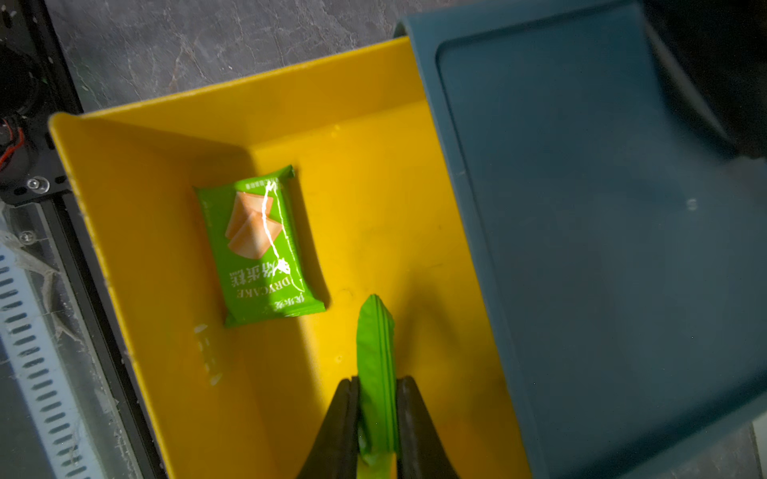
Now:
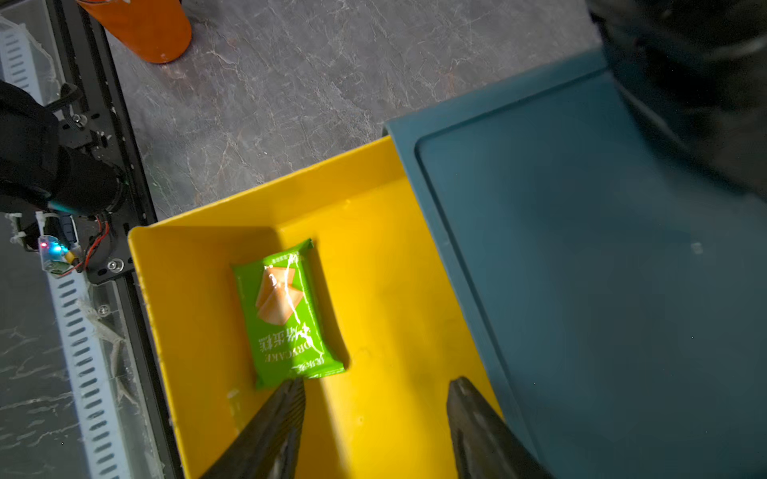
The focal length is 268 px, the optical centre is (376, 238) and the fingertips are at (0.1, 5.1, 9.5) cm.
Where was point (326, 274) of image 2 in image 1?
[308, 208]
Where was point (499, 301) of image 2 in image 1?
[508, 241]
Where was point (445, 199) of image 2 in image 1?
[465, 123]
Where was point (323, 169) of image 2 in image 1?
[314, 71]
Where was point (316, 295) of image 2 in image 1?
[297, 229]
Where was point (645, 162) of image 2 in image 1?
[654, 112]
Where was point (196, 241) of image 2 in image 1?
[147, 148]
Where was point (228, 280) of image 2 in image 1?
[191, 204]
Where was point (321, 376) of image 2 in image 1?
[299, 315]
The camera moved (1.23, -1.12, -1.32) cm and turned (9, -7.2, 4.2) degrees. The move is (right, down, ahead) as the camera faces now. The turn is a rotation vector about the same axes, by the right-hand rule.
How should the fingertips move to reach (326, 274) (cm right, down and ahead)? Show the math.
In image 1: (308, 208)
Lens distortion: small, but non-square pixels can throw off triangulation
Depth ~ 17.1 cm
Right of the camera ~ -3.2 cm
Down from the camera ~ 2.1 cm
Offset = (right, down, depth) - fingertips = (-3.2, 2.1, 17.1) - (0.1, 5.1, 9.5) = (-3.3, -3.0, 7.6) cm
Between the fingers? no
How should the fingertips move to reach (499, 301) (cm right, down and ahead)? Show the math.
In image 1: (508, 241)
Lens distortion: small
Without the rotation = (508, 241) rotated by (-9, 7.2, -4.2) degrees = (556, 273)
Parallax in x = 556 - 499 = 57 px
Pixels from centre = 556 - 376 = 180 px
Depth = (focal length * move right - pixels from centre * move ahead) / parallax = (268 * 1.23 - 180 * (-1.32)) / 57 = (329.64 - (-237.6)) / 57 = 567.24 / 57 = 10.0 cm
Right of the camera = (x - centre x) * depth / focal length = (499 - 376) * 10.0 / 268 = 4.6 cm
Down from the camera = (y - centre y) * depth / focal length = (301 - 238) * 10.0 / 268 = 2.4 cm
Offset = (right, down, depth) - fingertips = (4.6, 2.4, 10.0) - (0.1, 5.1, 9.5) = (4.5, -2.7, 0.5) cm
Between the fingers? no
